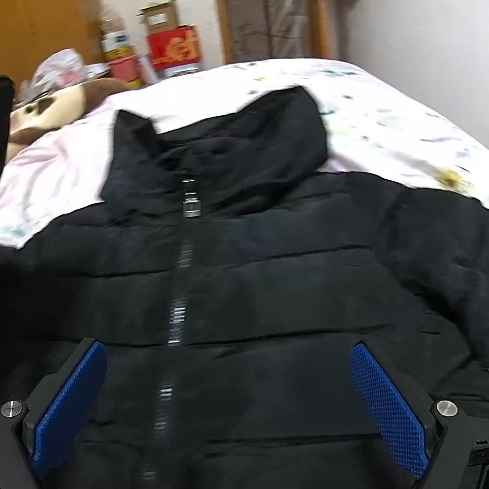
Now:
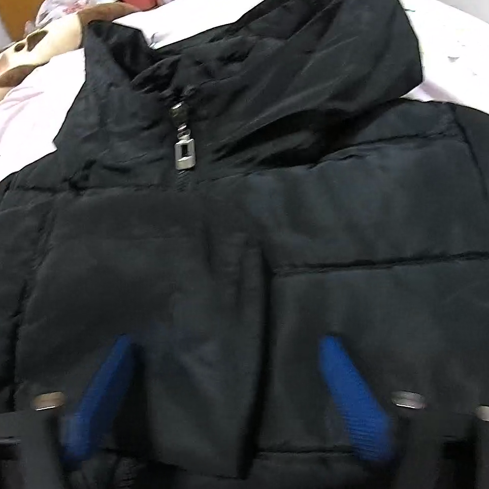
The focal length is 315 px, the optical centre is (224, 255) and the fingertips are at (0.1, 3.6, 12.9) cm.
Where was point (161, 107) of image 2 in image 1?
[178, 180]
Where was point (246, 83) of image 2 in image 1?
[227, 168]
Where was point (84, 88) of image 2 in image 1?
[116, 160]
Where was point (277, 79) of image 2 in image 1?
[245, 166]
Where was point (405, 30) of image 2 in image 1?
[320, 130]
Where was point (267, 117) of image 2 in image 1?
[239, 188]
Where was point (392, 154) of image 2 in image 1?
[307, 204]
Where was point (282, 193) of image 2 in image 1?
[247, 225]
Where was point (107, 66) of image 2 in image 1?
[136, 147]
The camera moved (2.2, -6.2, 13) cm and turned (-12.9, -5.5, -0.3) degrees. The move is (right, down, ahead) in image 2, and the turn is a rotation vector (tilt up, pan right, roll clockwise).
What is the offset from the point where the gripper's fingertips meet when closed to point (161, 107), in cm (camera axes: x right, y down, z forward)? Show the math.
Same point in image 1: (178, 180)
Lens distortion: significant, but it mostly cancels in the depth
With the camera's turn undone = (178, 180) rotated by (12.9, 5.5, 0.3) degrees = (207, 100)
Disparity in x = 207 - 161 = 46 px
Pixels from centre = 207 - 224 = -17 px
Depth = (focal length * move right - pixels from centre * move ahead) / disparity = (315 * 2.2 - (-17) * 13) / 46 = (693 - (-221)) / 46 = 914 / 46 = 19.9 cm
Right of the camera ~ -4.3 cm
Down from the camera ~ -10.4 cm
From the fingertips = (right, down, depth) - fingertips = (-4.3, -10.4, 19.9) - (0.1, 3.6, 12.9) = (-4.4, -14.0, 7.0) cm
Would closing now pinch that exact spot? no
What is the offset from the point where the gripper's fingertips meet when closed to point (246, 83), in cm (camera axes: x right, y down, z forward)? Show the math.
Same point in image 1: (227, 168)
Lens distortion: too large to triangulate
Depth ~ 18.0 cm
Right of the camera ~ 1.4 cm
Down from the camera ~ -11.1 cm
From the fingertips = (right, down, depth) - fingertips = (1.4, -11.1, 18.0) - (0.1, 3.6, 12.9) = (1.3, -14.7, 5.1) cm
Would closing now pinch that exact spot? no
